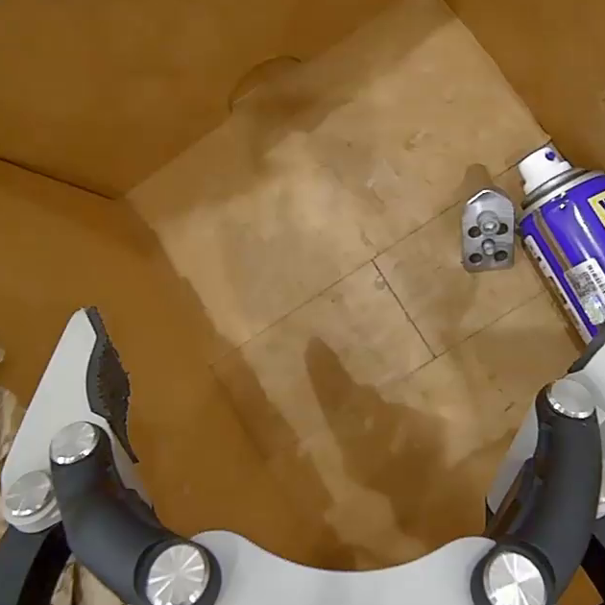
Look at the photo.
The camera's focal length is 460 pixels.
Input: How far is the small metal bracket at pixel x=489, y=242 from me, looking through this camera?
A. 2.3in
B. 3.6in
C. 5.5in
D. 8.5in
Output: D
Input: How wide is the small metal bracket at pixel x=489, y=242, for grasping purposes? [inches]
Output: 1.0in
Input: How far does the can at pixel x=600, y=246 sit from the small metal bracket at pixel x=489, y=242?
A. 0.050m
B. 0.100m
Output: A
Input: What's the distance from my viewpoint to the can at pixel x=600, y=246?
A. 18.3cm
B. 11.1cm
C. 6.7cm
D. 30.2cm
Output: A
